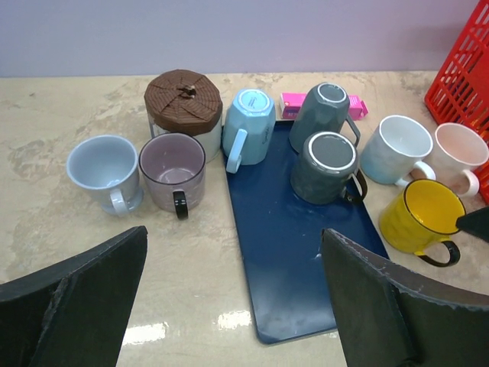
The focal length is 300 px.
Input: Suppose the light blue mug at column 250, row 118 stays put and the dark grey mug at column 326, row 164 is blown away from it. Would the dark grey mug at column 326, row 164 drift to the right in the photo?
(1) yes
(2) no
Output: 1
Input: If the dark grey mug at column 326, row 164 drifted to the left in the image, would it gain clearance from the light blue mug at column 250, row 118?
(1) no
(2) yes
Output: 1
